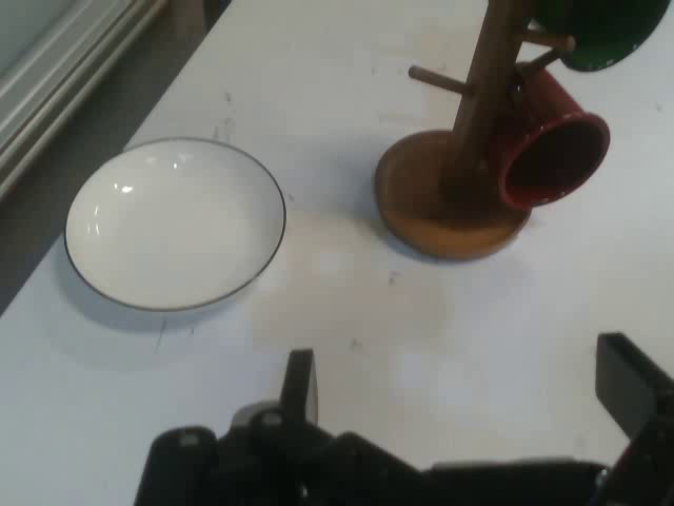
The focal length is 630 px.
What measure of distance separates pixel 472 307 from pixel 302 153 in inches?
8.88

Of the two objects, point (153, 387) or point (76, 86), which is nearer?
point (153, 387)

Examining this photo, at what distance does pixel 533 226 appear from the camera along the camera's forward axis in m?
0.602

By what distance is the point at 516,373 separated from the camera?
516mm

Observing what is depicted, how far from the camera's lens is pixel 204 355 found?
0.505 metres

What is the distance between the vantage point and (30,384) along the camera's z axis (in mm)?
482

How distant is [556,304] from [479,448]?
6.00 inches

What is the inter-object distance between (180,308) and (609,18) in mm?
383

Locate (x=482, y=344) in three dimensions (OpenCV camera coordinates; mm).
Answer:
(120, 76, 528)

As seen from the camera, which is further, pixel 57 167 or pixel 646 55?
pixel 57 167

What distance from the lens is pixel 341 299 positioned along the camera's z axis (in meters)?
0.541

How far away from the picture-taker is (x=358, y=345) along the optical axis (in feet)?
1.703

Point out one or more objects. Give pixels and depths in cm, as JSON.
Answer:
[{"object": "red mug", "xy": [550, 148], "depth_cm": 56.8}, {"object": "brown wooden mug tree", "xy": [479, 117], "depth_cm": 50.2}, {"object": "green mug", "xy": [610, 30], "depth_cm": 45.1}]

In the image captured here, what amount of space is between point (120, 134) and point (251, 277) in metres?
0.589

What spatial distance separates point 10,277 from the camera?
2.766 ft

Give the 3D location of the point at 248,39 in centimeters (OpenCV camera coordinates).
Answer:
(-10.1, -23.9, 72.1)

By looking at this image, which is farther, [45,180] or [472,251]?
[45,180]

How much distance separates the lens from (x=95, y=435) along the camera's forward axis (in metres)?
0.465
